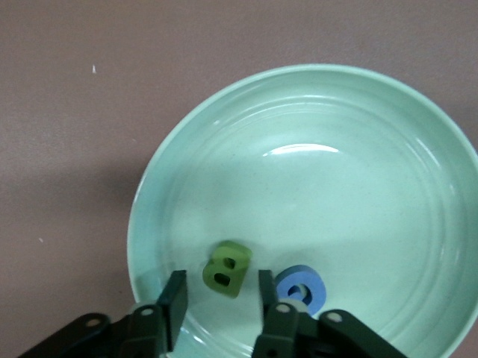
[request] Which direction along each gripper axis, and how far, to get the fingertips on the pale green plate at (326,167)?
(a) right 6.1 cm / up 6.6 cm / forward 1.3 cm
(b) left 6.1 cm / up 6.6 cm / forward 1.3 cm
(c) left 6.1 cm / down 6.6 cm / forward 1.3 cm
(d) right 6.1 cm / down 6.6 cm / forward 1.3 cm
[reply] (a)
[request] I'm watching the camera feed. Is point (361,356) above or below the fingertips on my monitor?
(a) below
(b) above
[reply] (a)
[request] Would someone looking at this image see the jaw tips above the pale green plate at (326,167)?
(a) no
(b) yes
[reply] (a)
